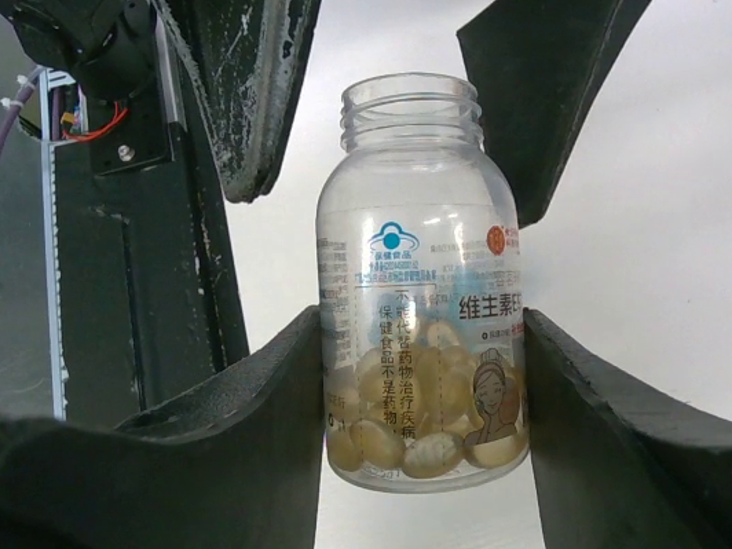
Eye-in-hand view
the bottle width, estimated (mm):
46
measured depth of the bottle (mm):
115
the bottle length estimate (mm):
91
